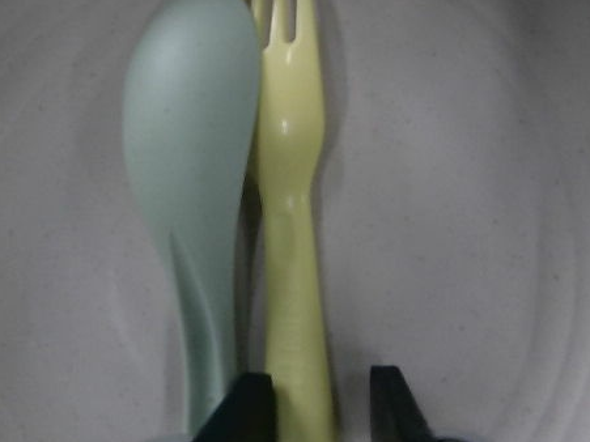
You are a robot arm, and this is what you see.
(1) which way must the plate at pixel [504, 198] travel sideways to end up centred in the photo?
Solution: Left.
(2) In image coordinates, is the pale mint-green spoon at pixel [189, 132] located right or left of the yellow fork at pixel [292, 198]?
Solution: Left.
